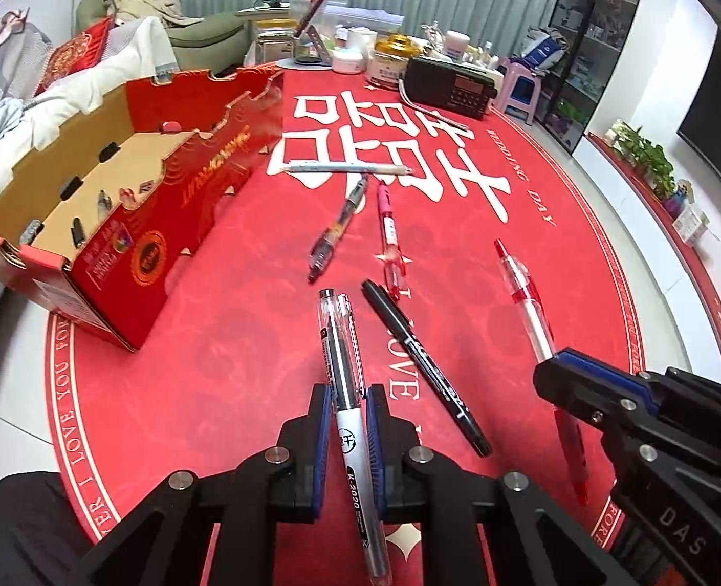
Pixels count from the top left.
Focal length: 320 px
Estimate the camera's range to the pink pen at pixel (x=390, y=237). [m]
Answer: About 0.24 m from the camera.
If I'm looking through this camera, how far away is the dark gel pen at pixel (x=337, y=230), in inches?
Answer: It's about 10 in away.
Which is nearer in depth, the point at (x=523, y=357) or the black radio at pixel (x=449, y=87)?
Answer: The point at (x=523, y=357) is the nearer one.
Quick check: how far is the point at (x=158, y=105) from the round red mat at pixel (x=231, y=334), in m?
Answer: About 0.35 m apart.
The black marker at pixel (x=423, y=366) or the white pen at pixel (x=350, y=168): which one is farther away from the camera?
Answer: I'd go with the white pen.
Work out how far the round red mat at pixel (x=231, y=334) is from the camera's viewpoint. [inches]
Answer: It's roughly 7 in from the lens.
